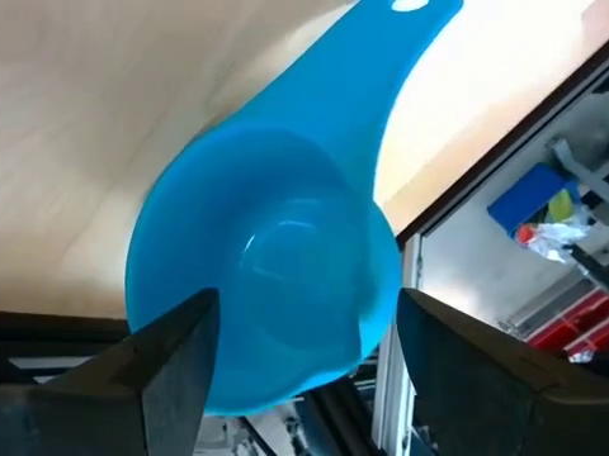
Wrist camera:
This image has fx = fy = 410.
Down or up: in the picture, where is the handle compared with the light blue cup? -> Up.
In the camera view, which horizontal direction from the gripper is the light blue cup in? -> Left.
